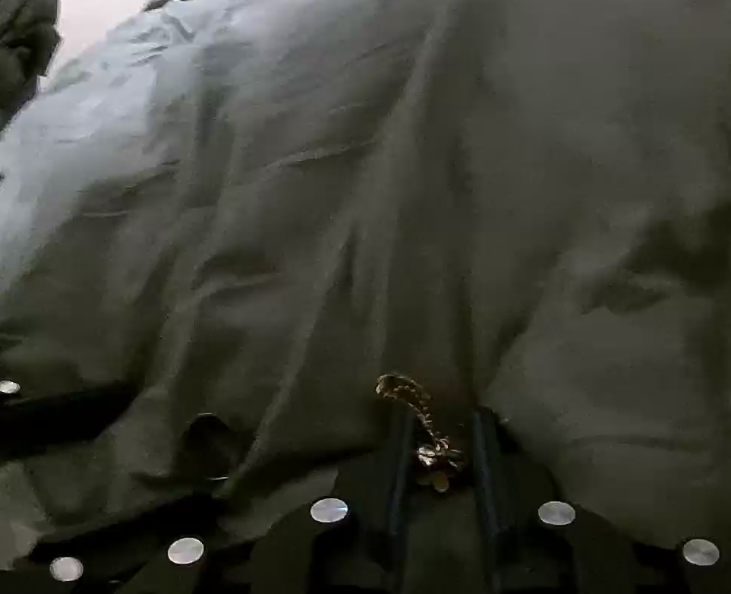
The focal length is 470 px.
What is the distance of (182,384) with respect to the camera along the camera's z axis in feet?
0.46

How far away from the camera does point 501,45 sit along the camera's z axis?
0.678ft

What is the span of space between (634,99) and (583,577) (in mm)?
172

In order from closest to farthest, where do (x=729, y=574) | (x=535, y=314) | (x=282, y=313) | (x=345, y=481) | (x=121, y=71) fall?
(x=729, y=574), (x=345, y=481), (x=535, y=314), (x=282, y=313), (x=121, y=71)

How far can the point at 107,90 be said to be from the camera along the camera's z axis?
351 millimetres

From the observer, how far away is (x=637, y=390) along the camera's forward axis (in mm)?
93

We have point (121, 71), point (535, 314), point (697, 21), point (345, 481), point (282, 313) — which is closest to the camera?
point (345, 481)

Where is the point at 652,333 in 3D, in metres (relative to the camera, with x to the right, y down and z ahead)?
(0.071, 0.009, 0.101)

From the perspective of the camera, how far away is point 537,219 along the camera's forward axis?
0.14 m

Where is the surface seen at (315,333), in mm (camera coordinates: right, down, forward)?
(-15, 11, 137)

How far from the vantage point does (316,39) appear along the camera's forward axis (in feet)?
0.88

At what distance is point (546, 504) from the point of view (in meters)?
0.08

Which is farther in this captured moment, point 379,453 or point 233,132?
point 233,132

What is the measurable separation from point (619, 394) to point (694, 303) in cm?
3.7

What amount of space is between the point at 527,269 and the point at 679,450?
0.223 feet

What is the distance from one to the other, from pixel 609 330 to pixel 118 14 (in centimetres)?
248.6

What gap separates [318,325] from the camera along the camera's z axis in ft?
0.46

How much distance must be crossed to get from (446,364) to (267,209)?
0.320 ft

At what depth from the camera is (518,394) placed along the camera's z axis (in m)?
0.11

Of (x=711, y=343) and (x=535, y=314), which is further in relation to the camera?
(x=535, y=314)

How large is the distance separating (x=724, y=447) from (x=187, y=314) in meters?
0.16

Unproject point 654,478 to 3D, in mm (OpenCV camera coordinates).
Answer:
(59, 39, 80)
